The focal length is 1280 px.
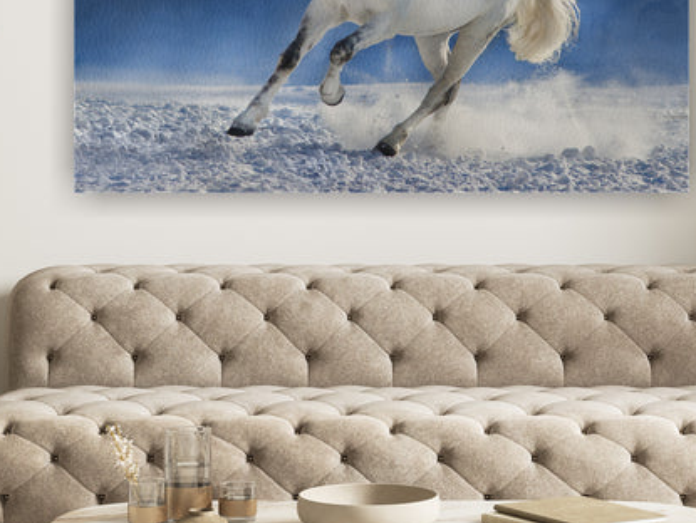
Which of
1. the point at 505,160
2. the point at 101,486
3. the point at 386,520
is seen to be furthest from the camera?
the point at 505,160

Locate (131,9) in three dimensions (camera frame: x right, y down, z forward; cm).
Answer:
(-72, -84, 426)

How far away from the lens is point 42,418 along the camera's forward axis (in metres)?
3.45

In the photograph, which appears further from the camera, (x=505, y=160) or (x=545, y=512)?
(x=505, y=160)

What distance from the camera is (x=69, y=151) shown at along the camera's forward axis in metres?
4.31

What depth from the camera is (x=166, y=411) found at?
3.51 metres

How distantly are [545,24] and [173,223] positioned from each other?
1417mm

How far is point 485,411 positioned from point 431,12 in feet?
4.80

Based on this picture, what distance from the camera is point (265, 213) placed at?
14.1 feet

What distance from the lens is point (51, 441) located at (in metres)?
3.42

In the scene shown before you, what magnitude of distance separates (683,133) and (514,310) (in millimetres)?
874

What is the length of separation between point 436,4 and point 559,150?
641 mm

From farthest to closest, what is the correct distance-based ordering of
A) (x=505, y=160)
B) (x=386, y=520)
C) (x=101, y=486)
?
(x=505, y=160), (x=101, y=486), (x=386, y=520)

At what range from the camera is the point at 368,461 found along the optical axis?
339 cm

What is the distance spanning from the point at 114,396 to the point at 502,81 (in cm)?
164

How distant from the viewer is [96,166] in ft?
14.0

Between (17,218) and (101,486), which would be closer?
(101,486)

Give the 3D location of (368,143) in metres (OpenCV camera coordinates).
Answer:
(0.07, -0.40, 4.28)

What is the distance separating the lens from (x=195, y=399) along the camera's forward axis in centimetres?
363

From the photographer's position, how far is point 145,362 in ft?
12.9

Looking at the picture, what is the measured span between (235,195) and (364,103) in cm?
53

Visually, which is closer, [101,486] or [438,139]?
[101,486]

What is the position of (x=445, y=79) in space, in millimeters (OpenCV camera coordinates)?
(326, -609, 4262)
